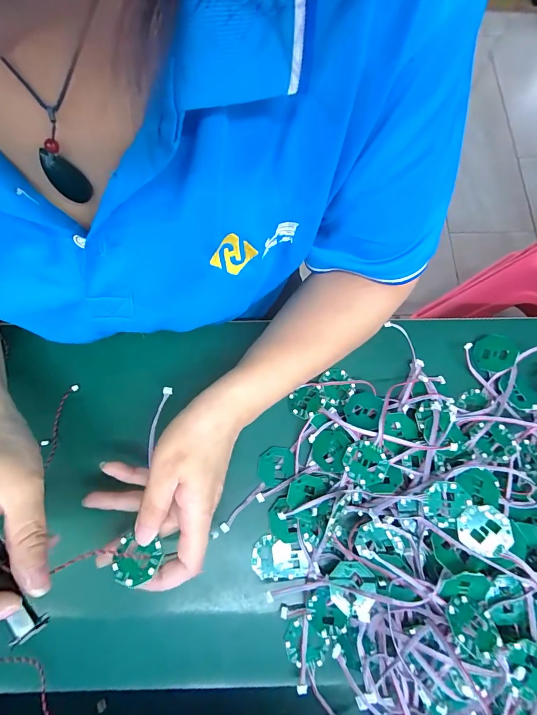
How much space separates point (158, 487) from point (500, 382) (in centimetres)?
31.1

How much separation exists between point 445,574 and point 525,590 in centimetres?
5.9

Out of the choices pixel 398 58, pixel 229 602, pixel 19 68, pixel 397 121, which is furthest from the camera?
pixel 229 602

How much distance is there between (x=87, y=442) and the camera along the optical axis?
0.32 meters

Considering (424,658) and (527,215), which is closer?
(424,658)

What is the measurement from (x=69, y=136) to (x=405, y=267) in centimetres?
23.6

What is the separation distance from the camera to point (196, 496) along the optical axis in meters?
0.23

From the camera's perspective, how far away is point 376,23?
5.51 inches

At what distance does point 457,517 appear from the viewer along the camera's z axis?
275mm

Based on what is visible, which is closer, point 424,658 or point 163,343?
point 424,658

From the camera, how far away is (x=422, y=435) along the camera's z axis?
12.17 inches

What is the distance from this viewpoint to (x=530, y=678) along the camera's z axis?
0.25 metres

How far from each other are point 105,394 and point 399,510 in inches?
10.80

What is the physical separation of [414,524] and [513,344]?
189mm

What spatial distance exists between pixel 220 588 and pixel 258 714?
0.320 ft

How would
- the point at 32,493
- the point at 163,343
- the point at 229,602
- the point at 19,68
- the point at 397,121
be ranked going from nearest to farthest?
1. the point at 19,68
2. the point at 397,121
3. the point at 32,493
4. the point at 229,602
5. the point at 163,343

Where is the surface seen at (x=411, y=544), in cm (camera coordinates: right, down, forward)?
(10.9, 14.3, 27.7)

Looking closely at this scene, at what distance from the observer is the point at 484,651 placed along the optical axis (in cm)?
23.5

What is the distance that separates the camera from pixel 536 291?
687mm

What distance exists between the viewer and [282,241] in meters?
0.24

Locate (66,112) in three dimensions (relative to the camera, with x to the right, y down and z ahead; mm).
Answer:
(-84, -102, 144)

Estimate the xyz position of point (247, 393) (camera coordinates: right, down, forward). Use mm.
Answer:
(-16, 27, 261)

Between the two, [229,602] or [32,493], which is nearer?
[32,493]
